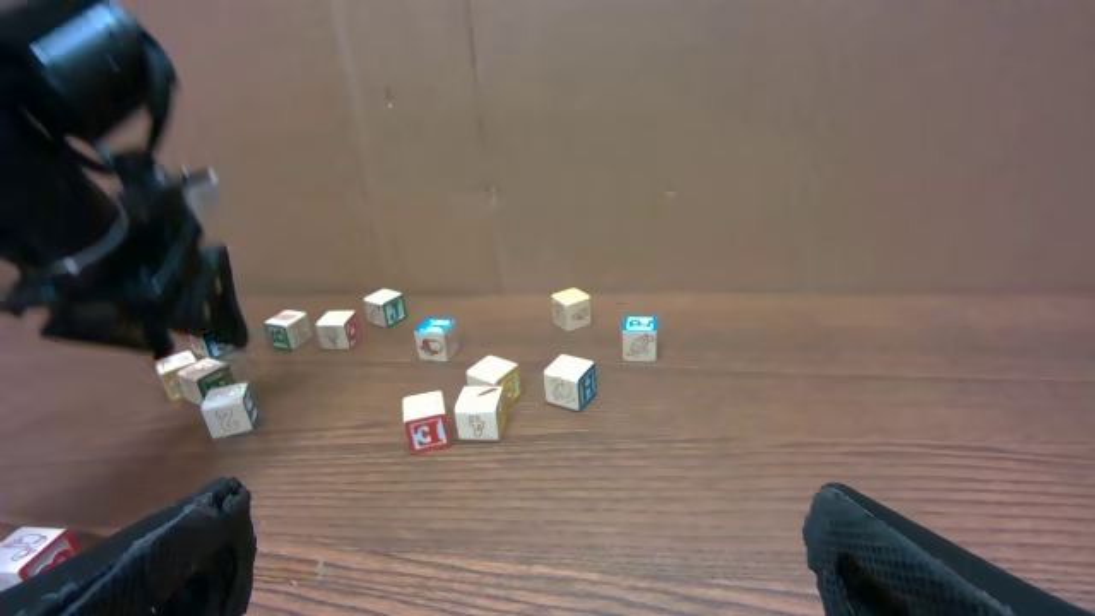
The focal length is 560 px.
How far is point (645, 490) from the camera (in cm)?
35.2
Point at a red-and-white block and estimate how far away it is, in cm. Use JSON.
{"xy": [36, 548], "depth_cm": 30.8}
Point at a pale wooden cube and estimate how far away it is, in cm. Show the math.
Pixel: (572, 370)
Endpoints: (544, 382), (596, 382)
Size in the image = 596 − 544 = 52 px
True size ≈ 4.1 cm
Depth = focal length × true size ÷ size in the image = 560 × 4.1 ÷ 52 = 44.2 cm
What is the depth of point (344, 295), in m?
0.69
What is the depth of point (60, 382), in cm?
54.0
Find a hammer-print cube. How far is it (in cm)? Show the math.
Pixel: (286, 325)
Endpoints: (266, 330), (310, 330)
Size in the image = 310 − 266 = 44 px
True size ≈ 4.2 cm
Depth = focal length × true size ÷ size in the image = 560 × 4.2 ÷ 44 = 53.5 cm
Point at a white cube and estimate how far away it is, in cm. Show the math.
Pixel: (230, 411)
Endpoints: (224, 387), (234, 434)
Size in the image = √((234 − 224)² + (434 − 387)²) = 48 px
True size ≈ 3.8 cm
Depth = focal length × true size ÷ size in the image = 560 × 3.8 ÷ 48 = 44.3 cm
